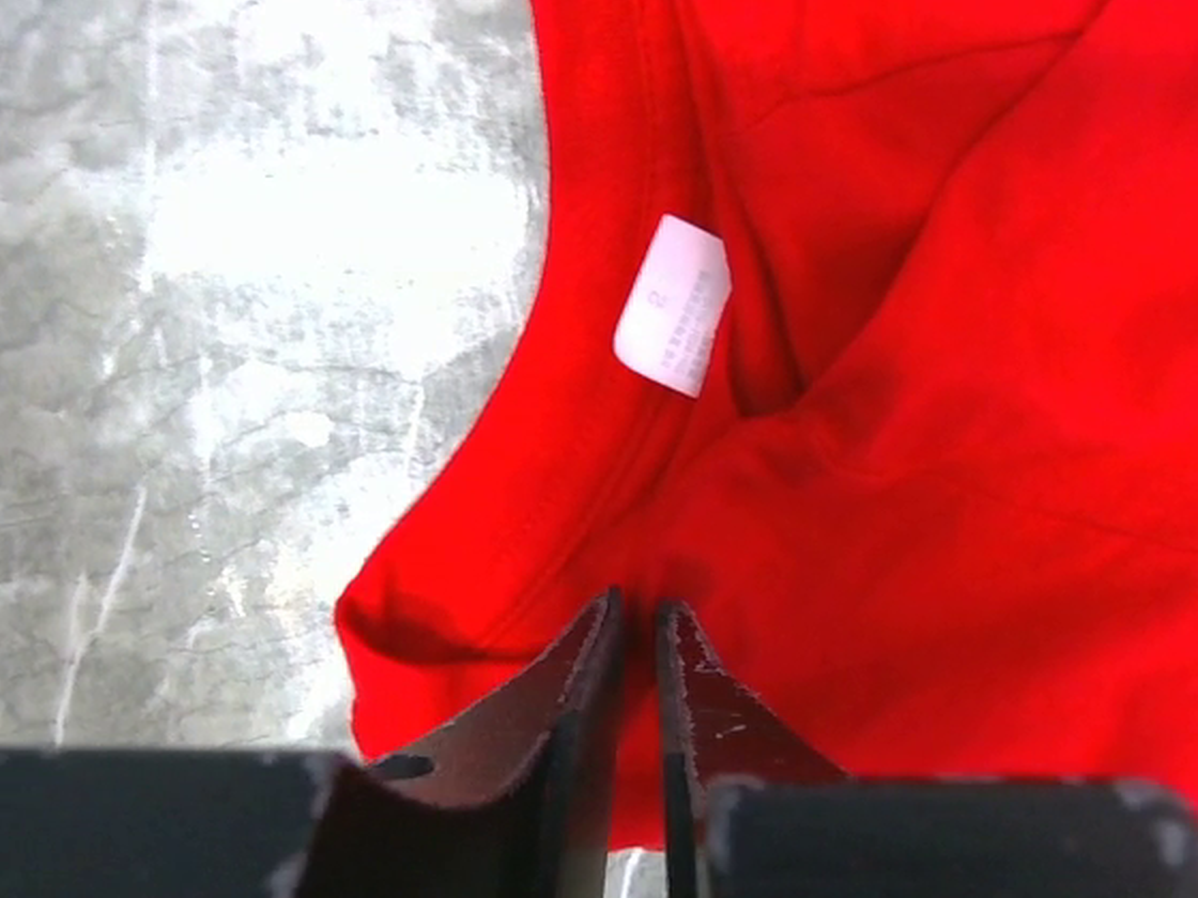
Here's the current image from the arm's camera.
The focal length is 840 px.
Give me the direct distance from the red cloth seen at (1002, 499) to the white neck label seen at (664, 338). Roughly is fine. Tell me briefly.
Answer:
My estimate is 3 inches.
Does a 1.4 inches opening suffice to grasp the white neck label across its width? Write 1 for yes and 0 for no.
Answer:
1
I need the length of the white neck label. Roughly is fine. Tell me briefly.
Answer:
About 1 inch, I think.
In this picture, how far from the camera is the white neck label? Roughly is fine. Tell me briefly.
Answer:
The depth is 6 inches.
